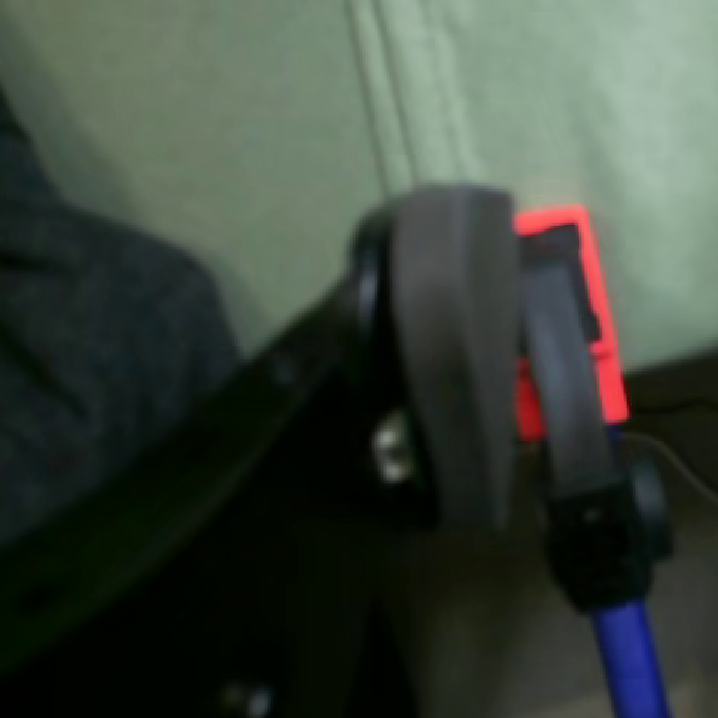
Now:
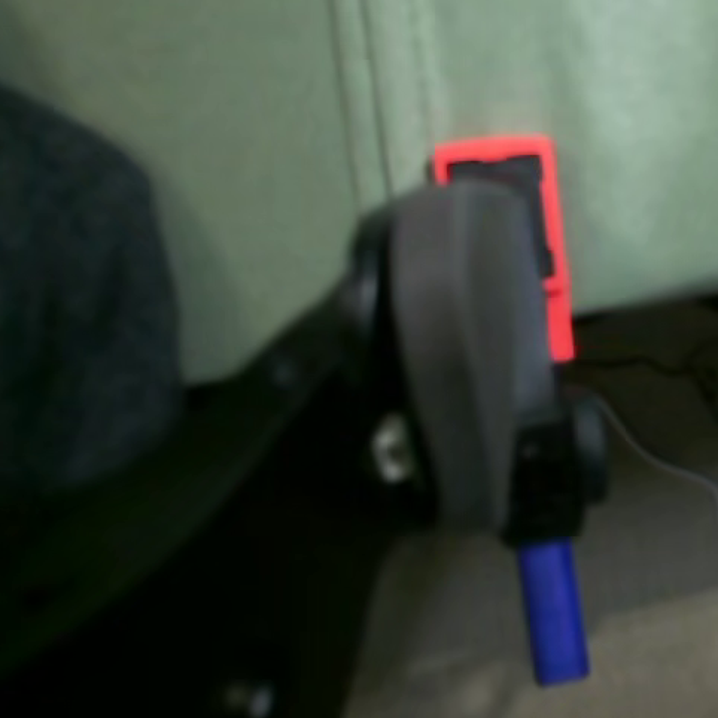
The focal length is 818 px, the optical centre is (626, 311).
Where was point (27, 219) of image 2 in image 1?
[109, 334]
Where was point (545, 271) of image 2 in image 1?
[592, 335]
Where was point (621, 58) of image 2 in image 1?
[648, 122]
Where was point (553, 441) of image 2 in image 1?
[614, 504]
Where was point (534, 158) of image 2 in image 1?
[572, 227]
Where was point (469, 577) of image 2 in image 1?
[549, 641]
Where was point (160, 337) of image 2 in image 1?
hidden
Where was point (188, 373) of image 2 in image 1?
hidden
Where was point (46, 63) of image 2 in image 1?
[117, 186]
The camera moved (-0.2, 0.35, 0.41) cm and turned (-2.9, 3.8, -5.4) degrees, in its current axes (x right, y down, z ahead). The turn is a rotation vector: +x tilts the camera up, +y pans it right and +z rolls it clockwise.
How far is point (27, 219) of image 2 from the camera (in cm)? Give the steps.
In image 1: (109, 334)
Lens distortion: small
Without the rotation = (109, 334) rotated by (2.9, -3.8, 5.4) degrees = (31, 239)
Disparity in y = 239 − 219 = 20 px
Pixels from centre = 239 − 311 = -72 px
Depth = (focal length × move down − pixels from centre × move ahead) / disparity = (818 × 0.35 − (-72) × 0.41) / 20 = (286.3 − (-29.52)) / 20 = 315.82 / 20 = 15.8 cm
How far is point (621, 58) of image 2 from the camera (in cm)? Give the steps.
In image 1: (648, 122)
Lens distortion: small
Without the rotation = (648, 122) rotated by (2.9, -3.8, 5.4) degrees = (614, 78)
Disparity in y = 78 − 58 = 20 px
Pixels from centre = 78 − 311 = -233 px
Depth = (focal length × move down − pixels from centre × move ahead) / disparity = (818 × 0.35 − (-233) × 0.41) / 20 = (286.3 − (-95.53)) / 20 = 381.83 / 20 = 19.1 cm
